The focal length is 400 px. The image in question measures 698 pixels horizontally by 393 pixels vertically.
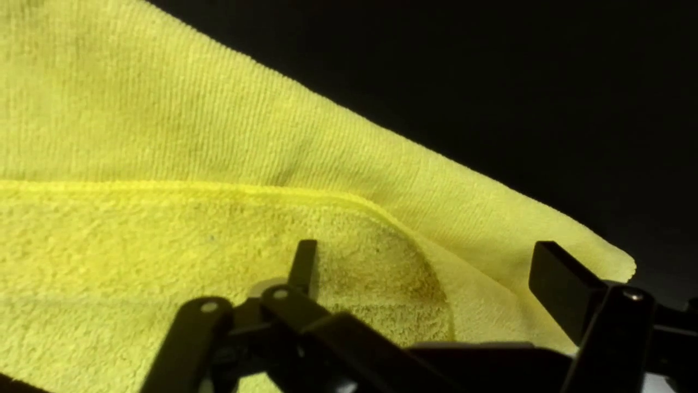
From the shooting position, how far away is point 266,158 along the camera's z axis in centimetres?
14.9

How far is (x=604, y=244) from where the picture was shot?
0.629ft

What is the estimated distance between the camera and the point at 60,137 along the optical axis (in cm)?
13.7

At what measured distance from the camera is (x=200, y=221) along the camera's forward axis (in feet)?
0.50

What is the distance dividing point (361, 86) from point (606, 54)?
0.347 feet

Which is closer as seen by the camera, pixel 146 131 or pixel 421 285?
pixel 146 131

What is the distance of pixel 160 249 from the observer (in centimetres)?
15.1

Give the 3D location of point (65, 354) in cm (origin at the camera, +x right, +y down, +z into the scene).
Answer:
(-12.1, 6.6, 17.0)

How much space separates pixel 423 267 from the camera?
17.6cm

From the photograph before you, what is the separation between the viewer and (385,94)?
0.516 ft

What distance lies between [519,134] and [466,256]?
0.192 feet

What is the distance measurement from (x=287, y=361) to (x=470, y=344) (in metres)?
0.05

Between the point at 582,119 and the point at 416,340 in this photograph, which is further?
the point at 416,340

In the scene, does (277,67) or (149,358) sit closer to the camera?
(277,67)

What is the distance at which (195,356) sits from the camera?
3.51 inches

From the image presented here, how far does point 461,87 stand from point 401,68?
2.6 cm

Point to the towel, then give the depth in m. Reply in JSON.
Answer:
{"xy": [217, 120], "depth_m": 0.142}

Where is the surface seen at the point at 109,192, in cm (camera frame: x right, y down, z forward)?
(-8.7, -0.2, 14.3)
